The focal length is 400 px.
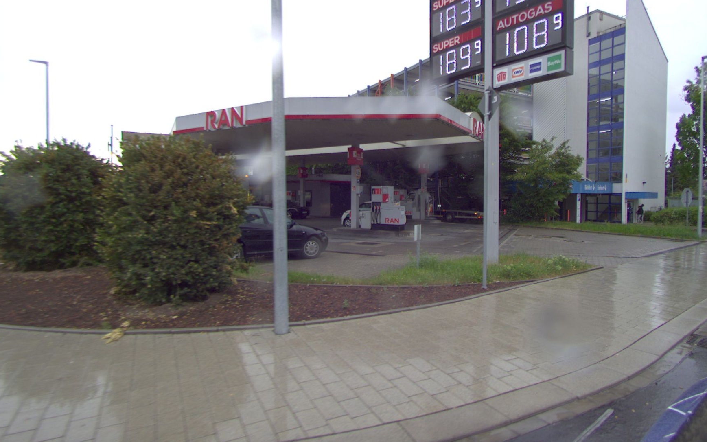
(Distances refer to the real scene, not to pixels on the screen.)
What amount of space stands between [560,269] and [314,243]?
604 centimetres

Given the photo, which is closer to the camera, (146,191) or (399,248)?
(146,191)

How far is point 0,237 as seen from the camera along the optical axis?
749 cm

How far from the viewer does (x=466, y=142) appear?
75.5 feet

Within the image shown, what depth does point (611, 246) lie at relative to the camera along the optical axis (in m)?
14.2

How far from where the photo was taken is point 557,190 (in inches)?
945

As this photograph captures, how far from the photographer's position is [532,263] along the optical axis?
8332mm

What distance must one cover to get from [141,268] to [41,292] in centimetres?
228

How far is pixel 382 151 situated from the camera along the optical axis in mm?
27195

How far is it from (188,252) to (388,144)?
2076 centimetres

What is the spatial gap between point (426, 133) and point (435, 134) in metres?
0.68

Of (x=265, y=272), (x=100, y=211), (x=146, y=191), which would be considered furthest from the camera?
(x=265, y=272)

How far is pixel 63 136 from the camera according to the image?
24.9 feet

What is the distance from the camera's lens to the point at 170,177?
5324 mm

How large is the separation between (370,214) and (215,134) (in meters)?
8.56

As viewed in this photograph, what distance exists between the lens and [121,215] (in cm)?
531

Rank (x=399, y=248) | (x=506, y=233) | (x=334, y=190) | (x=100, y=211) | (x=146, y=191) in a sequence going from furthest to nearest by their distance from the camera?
(x=334, y=190) > (x=506, y=233) > (x=399, y=248) > (x=100, y=211) > (x=146, y=191)

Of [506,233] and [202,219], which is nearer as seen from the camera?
[202,219]

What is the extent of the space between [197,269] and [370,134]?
1584 centimetres

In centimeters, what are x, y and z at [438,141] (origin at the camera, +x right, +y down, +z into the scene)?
(496, -444, 2326)

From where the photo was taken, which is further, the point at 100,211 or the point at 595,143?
the point at 595,143

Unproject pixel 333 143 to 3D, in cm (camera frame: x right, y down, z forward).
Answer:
(-111, -434, 2334)

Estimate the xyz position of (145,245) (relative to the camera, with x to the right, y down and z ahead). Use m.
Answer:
(-2.67, 0.30, 5.22)
